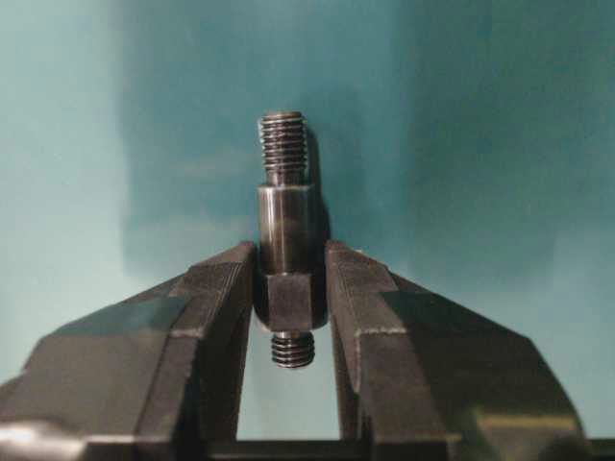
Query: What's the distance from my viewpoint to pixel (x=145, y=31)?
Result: 14.5 centimeters
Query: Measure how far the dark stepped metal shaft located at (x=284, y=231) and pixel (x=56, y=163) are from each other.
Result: 5.9 centimeters
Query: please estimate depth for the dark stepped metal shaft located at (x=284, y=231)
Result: 15.7 centimeters
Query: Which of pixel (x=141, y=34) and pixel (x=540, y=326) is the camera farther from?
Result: pixel (x=540, y=326)
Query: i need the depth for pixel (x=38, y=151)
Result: 15.2 centimeters
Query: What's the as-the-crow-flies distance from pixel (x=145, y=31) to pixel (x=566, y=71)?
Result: 10.1 centimeters
